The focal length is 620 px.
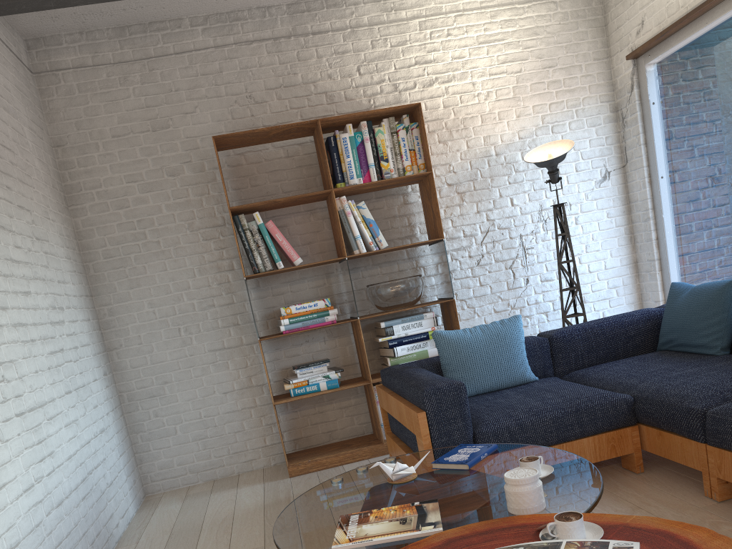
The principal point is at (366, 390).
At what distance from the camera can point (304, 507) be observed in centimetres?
219

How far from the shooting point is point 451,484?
6.97 ft

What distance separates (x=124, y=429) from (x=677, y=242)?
13.3 ft

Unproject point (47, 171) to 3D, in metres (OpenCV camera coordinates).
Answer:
(-1.92, -1.32, 3.76)

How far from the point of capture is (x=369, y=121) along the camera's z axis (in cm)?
397

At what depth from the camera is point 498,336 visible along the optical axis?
345 centimetres

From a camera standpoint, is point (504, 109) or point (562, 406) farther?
point (504, 109)

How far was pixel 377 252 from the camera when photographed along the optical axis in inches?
162

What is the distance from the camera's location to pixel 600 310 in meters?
4.76

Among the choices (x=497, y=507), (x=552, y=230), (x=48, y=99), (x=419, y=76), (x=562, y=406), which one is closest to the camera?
(x=497, y=507)

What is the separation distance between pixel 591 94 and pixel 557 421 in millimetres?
2933

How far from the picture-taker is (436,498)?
2018mm

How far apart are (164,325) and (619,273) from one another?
3.37m

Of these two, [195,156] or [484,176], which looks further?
[484,176]

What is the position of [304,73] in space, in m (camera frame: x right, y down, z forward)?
(-0.42, -2.13, 4.18)

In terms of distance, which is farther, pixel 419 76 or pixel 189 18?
pixel 419 76

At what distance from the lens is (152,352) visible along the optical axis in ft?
14.0

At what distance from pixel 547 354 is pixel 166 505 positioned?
2.58 m

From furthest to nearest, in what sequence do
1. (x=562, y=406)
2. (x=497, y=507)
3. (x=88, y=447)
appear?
(x=88, y=447) > (x=562, y=406) > (x=497, y=507)

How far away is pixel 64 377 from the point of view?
3241mm

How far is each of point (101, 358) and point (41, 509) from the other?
1.64 metres

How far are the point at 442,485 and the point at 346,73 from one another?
10.7ft

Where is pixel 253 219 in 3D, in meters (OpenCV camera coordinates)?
(-0.77, -1.17, 4.25)
